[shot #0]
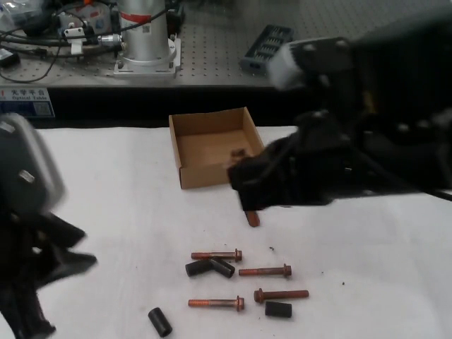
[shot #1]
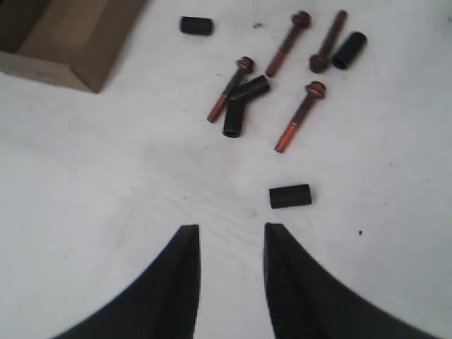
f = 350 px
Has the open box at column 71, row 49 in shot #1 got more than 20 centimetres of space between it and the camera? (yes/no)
yes
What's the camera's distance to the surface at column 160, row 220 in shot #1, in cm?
32.6 centimetres
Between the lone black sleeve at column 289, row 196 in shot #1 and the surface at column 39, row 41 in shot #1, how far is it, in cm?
36.8 centimetres
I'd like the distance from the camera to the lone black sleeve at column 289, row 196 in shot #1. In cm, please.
29.4 centimetres
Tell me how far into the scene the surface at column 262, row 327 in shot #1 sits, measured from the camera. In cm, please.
27.6 centimetres
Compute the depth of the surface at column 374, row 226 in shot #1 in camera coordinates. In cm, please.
28.3 centimetres
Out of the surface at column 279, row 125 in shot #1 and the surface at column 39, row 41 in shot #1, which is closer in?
the surface at column 279, row 125 in shot #1
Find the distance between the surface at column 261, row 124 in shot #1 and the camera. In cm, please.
33.8 centimetres
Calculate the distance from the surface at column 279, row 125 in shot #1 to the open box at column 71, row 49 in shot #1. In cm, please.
27.4 centimetres
